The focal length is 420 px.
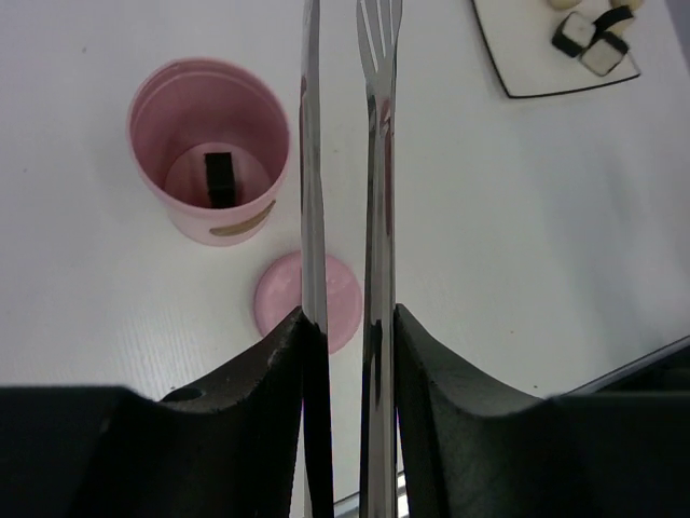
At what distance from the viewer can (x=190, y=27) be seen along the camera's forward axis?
17.03 inches

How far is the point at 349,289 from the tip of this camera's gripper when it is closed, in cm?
27.9

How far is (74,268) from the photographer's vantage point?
1.253ft

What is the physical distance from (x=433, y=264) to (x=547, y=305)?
0.509 feet

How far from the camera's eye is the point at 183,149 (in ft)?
1.30

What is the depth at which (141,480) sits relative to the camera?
38 mm

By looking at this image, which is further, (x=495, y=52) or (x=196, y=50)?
(x=495, y=52)

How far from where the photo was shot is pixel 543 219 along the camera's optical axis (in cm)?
51.8

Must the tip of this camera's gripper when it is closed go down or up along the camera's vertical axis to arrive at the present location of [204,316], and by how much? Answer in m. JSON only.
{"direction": "down", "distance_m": 0.035}

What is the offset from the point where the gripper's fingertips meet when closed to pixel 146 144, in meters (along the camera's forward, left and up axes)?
(0.156, 0.148, 0.104)

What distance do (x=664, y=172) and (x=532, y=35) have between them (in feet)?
0.87

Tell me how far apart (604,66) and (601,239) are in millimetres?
221

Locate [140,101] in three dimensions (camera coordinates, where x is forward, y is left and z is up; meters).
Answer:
(0.274, 0.138, 0.104)

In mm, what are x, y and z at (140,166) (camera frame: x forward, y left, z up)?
(267, 134, 60)

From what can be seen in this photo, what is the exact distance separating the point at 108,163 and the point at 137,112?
0.504 feet

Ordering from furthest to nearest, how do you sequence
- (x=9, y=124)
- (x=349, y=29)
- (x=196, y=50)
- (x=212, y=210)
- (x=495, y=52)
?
(x=495, y=52) → (x=349, y=29) → (x=196, y=50) → (x=9, y=124) → (x=212, y=210)

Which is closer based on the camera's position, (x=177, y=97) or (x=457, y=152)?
(x=177, y=97)

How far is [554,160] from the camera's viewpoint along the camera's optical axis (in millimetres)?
532

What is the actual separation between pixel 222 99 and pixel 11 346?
11.17 inches

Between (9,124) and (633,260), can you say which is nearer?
(9,124)

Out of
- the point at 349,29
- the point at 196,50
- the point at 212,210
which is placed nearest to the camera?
the point at 212,210

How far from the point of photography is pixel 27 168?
0.38 meters

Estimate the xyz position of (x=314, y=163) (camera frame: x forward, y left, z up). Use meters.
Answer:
(0.449, 0.039, 0.103)

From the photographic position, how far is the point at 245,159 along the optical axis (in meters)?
0.41

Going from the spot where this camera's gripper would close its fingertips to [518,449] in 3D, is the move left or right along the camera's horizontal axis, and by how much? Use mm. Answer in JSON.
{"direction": "right", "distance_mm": 17}

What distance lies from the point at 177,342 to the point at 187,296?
0.04 m

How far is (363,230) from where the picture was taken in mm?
457
